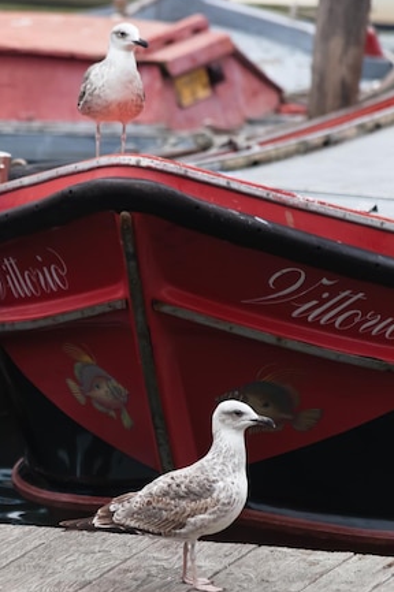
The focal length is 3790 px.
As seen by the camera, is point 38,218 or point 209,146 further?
point 209,146

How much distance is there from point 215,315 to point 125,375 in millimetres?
937

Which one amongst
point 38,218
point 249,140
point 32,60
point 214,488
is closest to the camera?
point 214,488

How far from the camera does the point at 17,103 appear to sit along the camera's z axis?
28.9 metres

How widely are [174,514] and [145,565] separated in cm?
72

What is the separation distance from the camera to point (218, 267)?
14017 mm

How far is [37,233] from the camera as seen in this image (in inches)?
567

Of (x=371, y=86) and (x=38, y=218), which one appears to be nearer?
(x=38, y=218)

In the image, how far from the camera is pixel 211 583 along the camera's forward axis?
10482mm

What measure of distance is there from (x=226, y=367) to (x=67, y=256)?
2.52 feet

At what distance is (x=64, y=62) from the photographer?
28.6 meters

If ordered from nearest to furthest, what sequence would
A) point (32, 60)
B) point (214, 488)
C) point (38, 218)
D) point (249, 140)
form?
1. point (214, 488)
2. point (38, 218)
3. point (249, 140)
4. point (32, 60)

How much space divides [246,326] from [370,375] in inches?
25.4

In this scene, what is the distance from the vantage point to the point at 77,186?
45.0 ft

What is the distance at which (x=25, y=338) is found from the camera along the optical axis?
15.7 meters

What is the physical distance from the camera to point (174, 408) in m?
14.8

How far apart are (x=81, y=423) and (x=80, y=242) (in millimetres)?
1731

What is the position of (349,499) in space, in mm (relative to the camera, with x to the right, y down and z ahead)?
(612, 817, 15190)

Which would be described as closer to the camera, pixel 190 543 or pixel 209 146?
pixel 190 543

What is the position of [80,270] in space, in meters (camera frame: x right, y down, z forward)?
(-0.45, -0.10, 14.55)

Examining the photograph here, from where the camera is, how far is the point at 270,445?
15063 mm

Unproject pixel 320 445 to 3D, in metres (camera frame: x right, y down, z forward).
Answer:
(0.49, 0.59, 14.99)

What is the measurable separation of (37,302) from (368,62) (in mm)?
20220
